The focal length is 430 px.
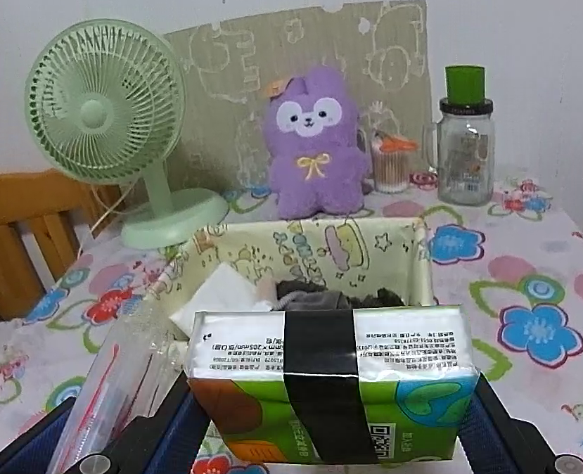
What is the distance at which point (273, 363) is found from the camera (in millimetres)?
100

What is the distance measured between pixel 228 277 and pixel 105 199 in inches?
18.72

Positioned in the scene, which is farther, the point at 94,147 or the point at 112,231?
the point at 112,231

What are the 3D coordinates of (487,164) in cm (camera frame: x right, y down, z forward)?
(25.6, -9.9, 52.4)

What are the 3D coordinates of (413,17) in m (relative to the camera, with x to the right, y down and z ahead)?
(0.176, -0.333, 0.575)

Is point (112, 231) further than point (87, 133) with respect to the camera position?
Yes

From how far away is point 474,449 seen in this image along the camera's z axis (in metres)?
0.090

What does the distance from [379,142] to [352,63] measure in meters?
0.133

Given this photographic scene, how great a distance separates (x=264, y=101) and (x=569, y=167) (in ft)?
1.758

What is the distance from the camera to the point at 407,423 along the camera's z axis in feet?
0.325

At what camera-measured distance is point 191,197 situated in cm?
68.1

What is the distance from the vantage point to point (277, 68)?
64.0 cm

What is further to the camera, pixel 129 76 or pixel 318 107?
pixel 318 107

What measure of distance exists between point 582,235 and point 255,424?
49.7cm

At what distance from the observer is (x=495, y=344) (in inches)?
12.80

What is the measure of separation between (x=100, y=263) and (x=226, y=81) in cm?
33.7

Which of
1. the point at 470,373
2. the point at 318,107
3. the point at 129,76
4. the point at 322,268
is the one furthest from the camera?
the point at 318,107

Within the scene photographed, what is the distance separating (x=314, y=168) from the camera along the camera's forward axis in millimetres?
566

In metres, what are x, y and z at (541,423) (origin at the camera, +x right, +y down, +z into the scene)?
(0.174, 0.129, 0.247)

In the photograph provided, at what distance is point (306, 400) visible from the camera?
9.9 cm

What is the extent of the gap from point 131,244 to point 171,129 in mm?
196

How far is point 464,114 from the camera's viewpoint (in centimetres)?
49.8

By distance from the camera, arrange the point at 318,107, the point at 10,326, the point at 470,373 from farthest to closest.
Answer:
1. the point at 10,326
2. the point at 318,107
3. the point at 470,373
